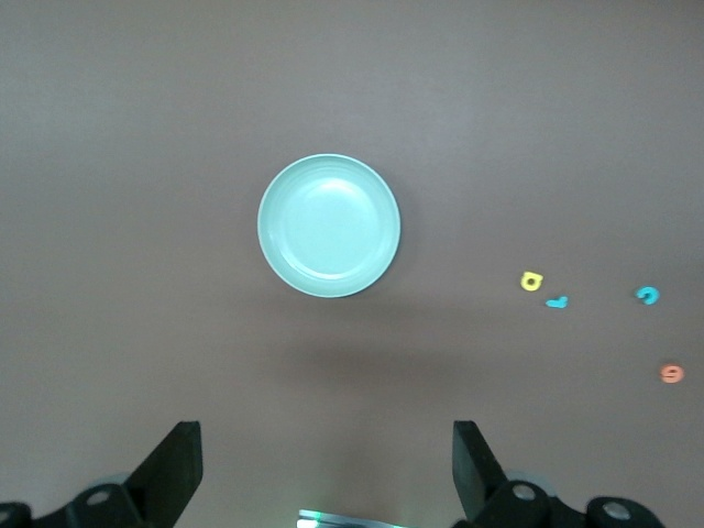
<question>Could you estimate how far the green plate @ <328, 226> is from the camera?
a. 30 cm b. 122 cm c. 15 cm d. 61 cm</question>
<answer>d. 61 cm</answer>
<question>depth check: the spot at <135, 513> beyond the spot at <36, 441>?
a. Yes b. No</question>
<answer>b. No</answer>
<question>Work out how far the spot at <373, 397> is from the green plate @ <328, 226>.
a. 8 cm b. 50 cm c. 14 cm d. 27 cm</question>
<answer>d. 27 cm</answer>
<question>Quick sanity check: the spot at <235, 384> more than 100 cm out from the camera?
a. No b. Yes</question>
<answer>a. No</answer>
